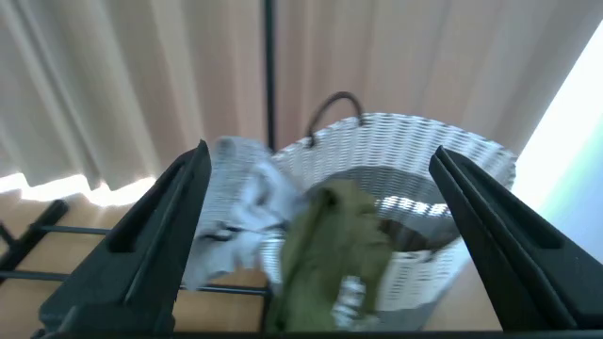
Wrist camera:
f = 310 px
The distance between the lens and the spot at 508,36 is 0.720 m.
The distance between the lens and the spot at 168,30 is 0.734 m.
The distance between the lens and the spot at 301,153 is 0.550 m.
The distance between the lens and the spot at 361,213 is 0.392 m.
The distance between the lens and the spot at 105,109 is 0.842 m.
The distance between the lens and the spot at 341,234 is 0.381 m.
